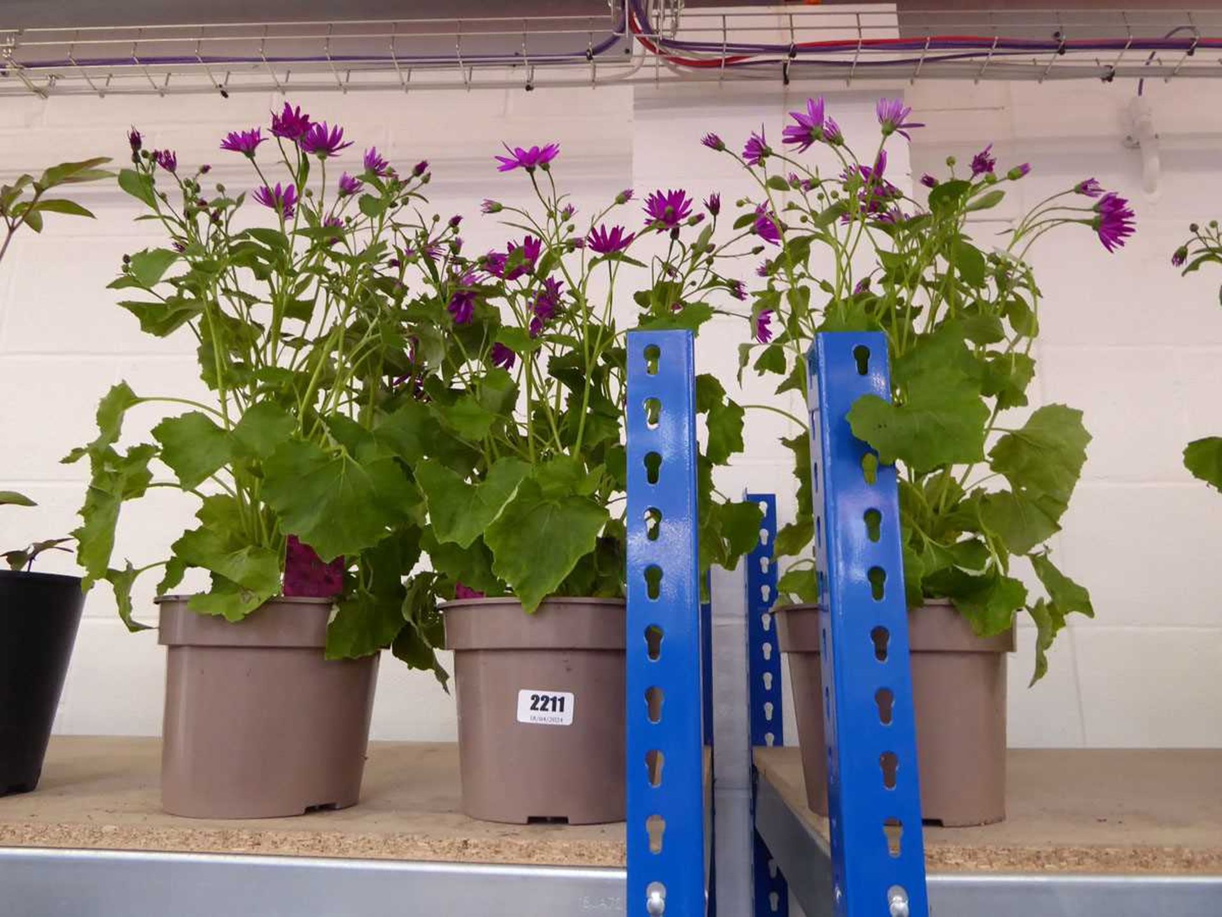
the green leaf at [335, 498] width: 0.111 m
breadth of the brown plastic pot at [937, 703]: 0.190 m
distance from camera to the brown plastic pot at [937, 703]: 0.968 m
